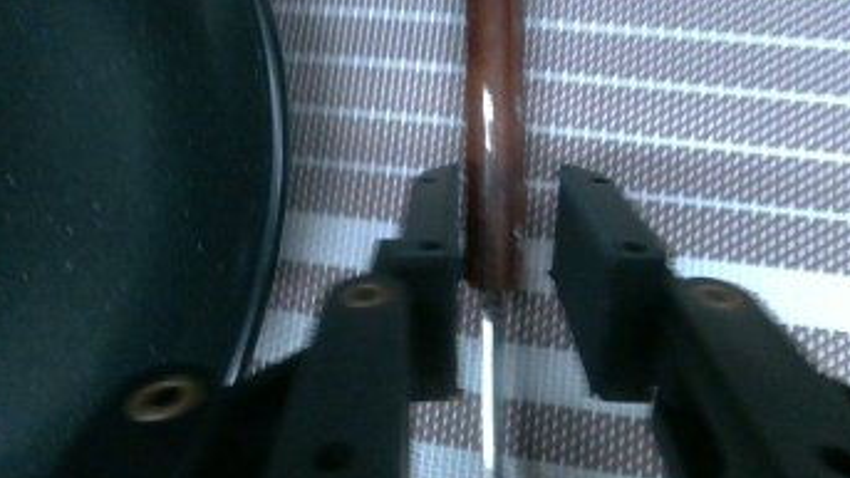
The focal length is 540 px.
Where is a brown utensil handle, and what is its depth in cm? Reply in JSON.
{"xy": [491, 40], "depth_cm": 9.7}
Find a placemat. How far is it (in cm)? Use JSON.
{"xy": [734, 78], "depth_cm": 11.8}
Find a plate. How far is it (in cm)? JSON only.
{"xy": [80, 139], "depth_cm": 12.3}
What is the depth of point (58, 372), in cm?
11.4
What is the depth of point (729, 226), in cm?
11.3
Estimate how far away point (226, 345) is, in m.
0.094
